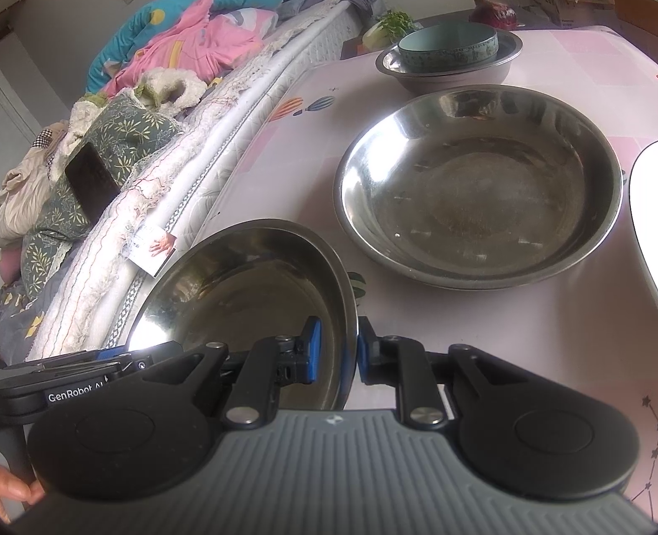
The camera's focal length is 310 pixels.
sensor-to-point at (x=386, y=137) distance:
240 millimetres
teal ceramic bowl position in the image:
(x=447, y=42)
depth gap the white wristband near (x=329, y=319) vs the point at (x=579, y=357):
not in this picture
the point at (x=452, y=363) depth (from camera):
83 millimetres
